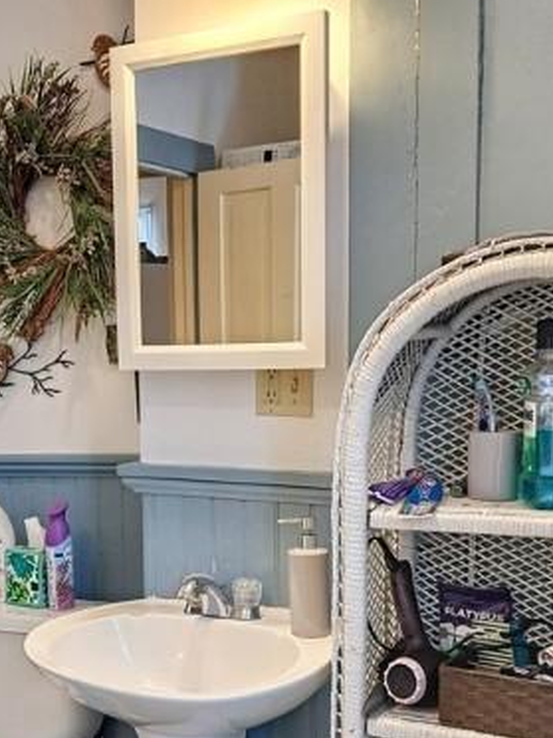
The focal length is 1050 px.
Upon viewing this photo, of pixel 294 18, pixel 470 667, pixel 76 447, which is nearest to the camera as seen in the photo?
pixel 470 667

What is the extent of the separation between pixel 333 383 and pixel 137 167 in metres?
0.55

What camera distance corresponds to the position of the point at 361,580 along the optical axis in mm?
1508

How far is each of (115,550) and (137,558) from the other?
0.06 metres

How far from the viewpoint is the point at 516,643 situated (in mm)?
1565

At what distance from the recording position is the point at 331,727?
1.53 metres

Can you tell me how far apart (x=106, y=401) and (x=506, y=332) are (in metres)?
1.04

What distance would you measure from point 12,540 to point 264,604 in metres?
0.74

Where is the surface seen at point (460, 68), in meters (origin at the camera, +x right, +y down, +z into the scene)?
(0.29, -0.48, 1.75)

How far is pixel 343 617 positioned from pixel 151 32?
1.18 metres

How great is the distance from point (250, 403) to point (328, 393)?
0.53 feet

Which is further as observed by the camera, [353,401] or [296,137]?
[296,137]

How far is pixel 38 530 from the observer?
7.62ft

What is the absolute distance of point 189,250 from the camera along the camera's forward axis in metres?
1.95

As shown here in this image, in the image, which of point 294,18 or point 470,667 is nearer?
point 470,667

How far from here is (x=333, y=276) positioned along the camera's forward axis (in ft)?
6.09

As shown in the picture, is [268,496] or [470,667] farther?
[268,496]

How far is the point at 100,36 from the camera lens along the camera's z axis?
236 cm

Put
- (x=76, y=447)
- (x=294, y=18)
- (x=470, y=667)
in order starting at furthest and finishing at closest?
(x=76, y=447) > (x=294, y=18) > (x=470, y=667)

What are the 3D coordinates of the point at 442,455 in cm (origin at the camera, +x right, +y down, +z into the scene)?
(27, 14, 174)

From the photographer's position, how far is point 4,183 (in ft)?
7.93

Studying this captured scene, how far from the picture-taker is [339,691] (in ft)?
4.99

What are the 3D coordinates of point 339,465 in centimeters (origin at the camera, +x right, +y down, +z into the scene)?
(9, 14, 152)
